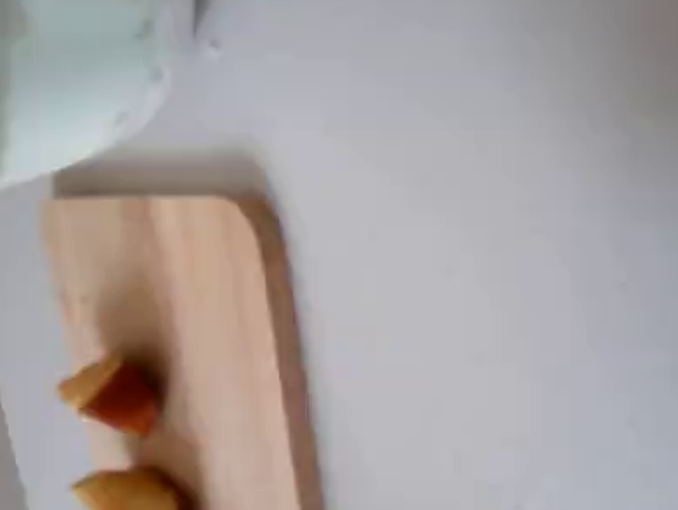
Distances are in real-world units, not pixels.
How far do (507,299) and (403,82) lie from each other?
0.157 ft

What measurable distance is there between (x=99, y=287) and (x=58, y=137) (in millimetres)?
100

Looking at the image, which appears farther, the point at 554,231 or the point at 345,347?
the point at 345,347

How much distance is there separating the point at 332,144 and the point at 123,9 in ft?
0.17

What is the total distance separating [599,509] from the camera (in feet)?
0.37

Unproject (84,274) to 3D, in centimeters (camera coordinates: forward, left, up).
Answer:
(23.3, 9.7, -0.8)

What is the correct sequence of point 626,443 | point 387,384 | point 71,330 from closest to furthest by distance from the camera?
point 626,443
point 387,384
point 71,330

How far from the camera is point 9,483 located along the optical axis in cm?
43.6

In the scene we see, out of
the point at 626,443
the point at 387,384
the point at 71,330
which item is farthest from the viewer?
the point at 71,330

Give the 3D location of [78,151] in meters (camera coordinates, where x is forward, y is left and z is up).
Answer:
(0.149, 0.062, 0.025)

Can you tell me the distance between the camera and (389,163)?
12.9cm

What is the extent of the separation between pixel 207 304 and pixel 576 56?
0.394 ft

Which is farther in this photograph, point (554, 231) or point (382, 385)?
point (382, 385)

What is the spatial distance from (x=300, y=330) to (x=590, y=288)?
0.261 feet

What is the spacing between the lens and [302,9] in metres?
0.14

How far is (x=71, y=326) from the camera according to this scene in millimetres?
254

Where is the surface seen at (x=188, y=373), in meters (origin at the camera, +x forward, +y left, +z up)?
(0.196, 0.049, -0.039)

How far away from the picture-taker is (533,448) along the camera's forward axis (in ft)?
0.39

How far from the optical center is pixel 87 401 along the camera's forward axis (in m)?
0.20

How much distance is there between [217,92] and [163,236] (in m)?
0.05

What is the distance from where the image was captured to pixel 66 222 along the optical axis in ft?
0.76

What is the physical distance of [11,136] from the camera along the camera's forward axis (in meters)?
0.13

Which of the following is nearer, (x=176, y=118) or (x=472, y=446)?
(x=472, y=446)
